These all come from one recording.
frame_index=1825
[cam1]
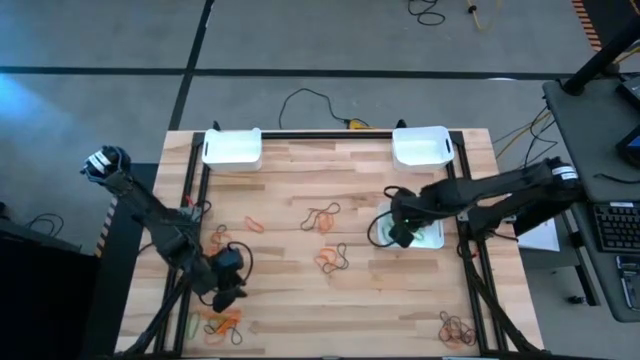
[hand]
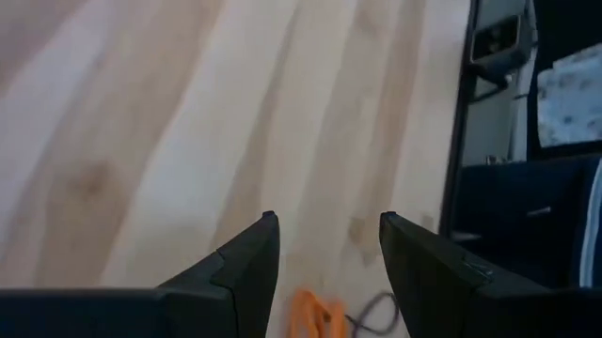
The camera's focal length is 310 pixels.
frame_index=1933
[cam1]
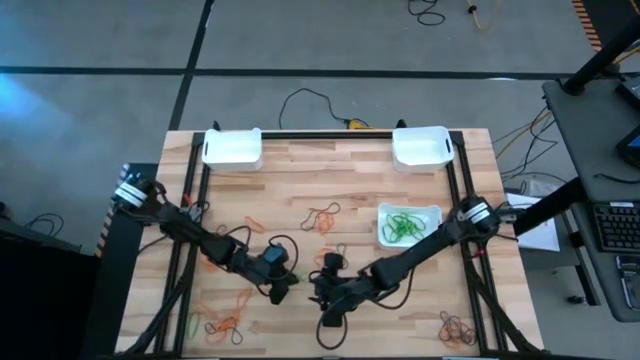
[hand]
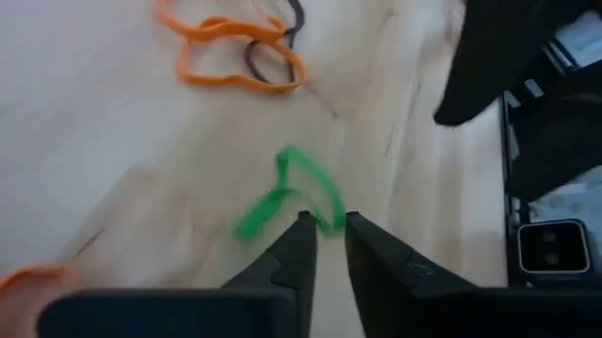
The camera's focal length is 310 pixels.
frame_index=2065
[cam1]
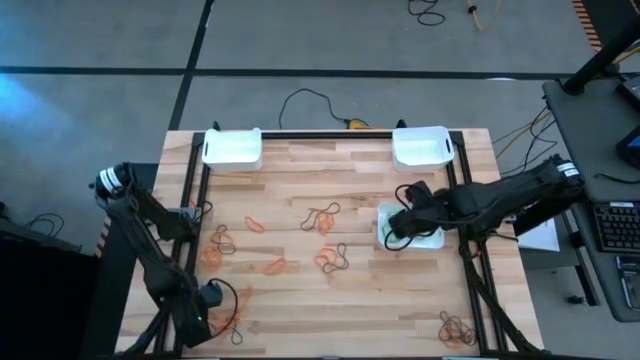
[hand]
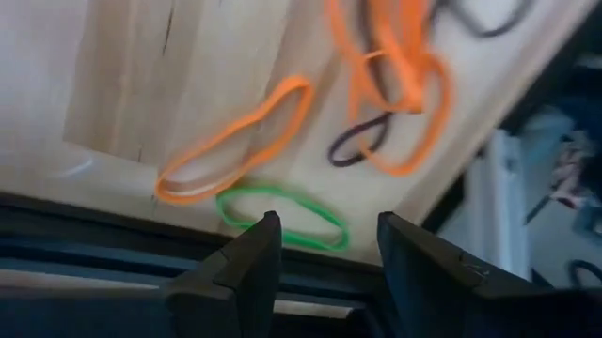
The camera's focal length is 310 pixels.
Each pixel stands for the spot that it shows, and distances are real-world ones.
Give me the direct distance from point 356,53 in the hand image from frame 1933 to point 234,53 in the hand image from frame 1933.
The distance is about 0.104 meters.
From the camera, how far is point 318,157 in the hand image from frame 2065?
Approximately 0.154 meters.
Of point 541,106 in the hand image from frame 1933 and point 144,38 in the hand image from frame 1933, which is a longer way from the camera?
It's point 541,106 in the hand image from frame 1933.
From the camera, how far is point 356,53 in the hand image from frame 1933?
It's about 0.228 meters away.
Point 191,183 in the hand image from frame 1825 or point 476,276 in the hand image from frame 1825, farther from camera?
Probably point 191,183 in the hand image from frame 1825.
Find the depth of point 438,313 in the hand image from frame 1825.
Its depth is about 0.069 meters.
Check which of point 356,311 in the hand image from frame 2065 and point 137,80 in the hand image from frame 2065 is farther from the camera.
I think point 356,311 in the hand image from frame 2065.
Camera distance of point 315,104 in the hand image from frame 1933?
0.186 meters from the camera.
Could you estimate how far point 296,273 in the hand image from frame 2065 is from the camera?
0.177 meters from the camera.
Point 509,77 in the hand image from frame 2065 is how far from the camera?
About 0.156 meters.
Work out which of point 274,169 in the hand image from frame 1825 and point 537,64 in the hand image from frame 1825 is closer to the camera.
It's point 274,169 in the hand image from frame 1825.
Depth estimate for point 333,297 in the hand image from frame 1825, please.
The depth is 0.209 meters.
